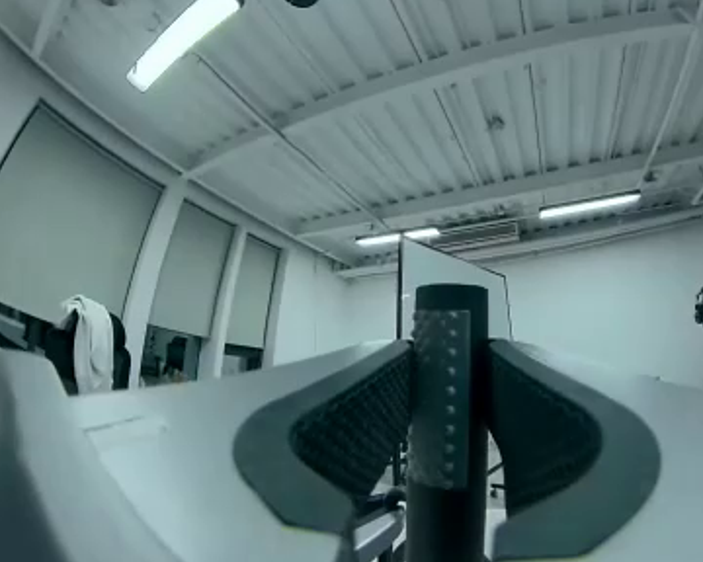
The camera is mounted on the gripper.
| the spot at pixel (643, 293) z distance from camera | 8.5ft |
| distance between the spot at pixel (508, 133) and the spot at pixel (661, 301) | 10.0ft |
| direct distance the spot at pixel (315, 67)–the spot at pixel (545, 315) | 12.5ft |
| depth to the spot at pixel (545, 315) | 11.1ft |
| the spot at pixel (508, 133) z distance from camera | 6.5ft |
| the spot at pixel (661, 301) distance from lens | 8.0ft |
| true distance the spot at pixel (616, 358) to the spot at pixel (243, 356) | 15.2ft |
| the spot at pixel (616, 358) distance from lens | 9.0ft |
